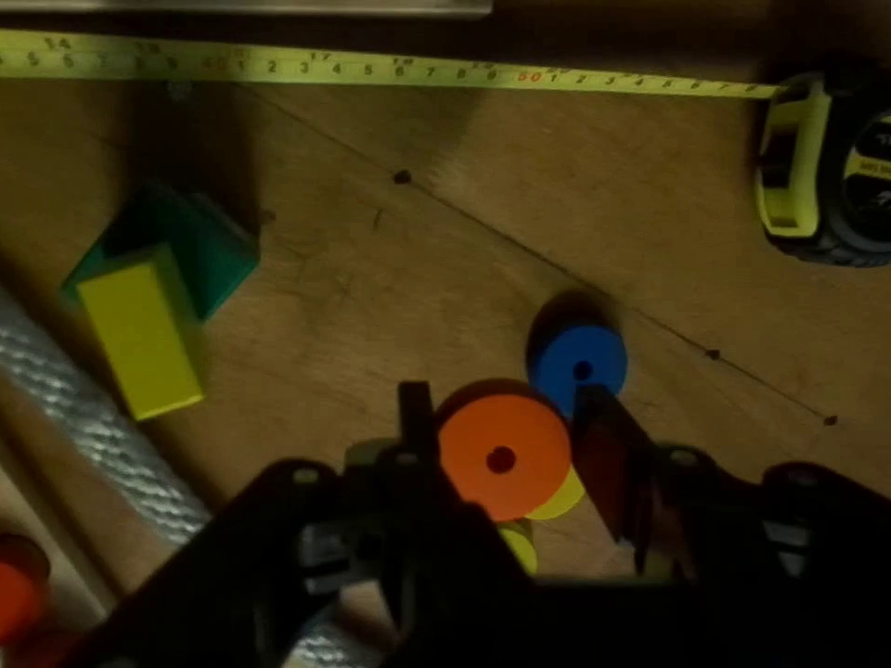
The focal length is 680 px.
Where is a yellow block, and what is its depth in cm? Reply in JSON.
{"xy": [134, 298], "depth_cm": 15.4}
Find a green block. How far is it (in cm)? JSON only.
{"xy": [171, 219], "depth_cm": 17.9}
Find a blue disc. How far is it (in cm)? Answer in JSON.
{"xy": [579, 358], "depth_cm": 24.6}
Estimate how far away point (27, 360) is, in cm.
21.2
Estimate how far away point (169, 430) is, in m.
0.24
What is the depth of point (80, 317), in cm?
22.3
